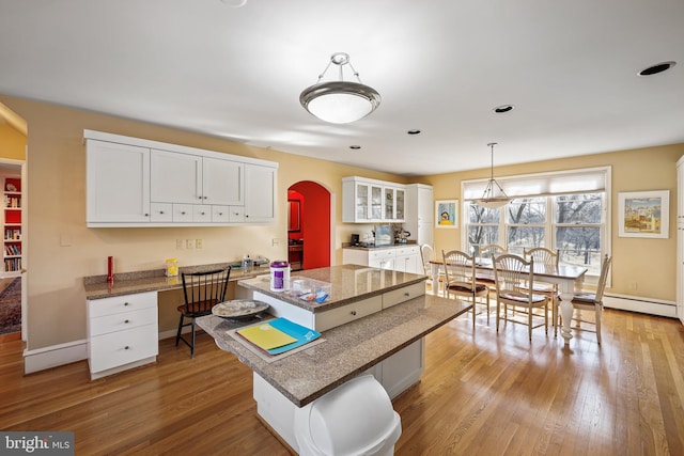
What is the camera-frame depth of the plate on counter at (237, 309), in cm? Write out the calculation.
Edge pixels: (211, 309), (268, 309)
Physical size across the view ≈ 35.8 cm
Size in pixels = 268 - 211 = 57 px
Focal length ≈ 300 px
Distance = focal length * physical size / size in pixels = 300 * 35.8 / 57 = 188.4 cm
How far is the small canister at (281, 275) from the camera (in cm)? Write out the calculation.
Edge pixels: (280, 260), (280, 291)
Physical size across the view ≈ 21.0 cm
Size in pixels = 291 - 260 = 31 px
Distance = focal length * physical size / size in pixels = 300 * 21.0 / 31 = 203.2 cm
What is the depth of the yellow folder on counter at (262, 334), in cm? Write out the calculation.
Edge pixels: (236, 331), (296, 341)
Physical size across the view ≈ 31.8 cm
Size in pixels = sqrt((296 - 236)^2 + (341 - 331)^2) = 61 px
Distance = focal length * physical size / size in pixels = 300 * 31.8 / 61 = 156.4 cm
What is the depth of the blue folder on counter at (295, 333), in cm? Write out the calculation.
Edge pixels: (268, 352), (320, 333)
Physical size across the view ≈ 30.3 cm
Size in pixels = sqrt((320 - 268)^2 + (352 - 333)^2) = 55 px
Distance = focal length * physical size / size in pixels = 300 * 30.3 / 55 = 165.3 cm
